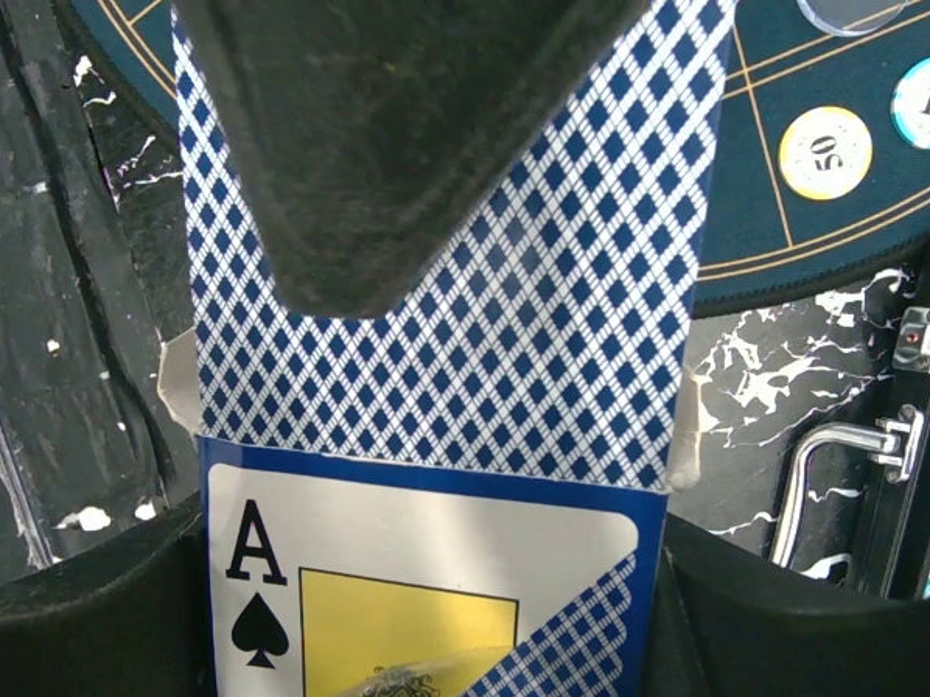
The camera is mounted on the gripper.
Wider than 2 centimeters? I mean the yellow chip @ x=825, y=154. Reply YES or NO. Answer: YES
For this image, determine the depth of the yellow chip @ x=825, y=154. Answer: 298 millimeters
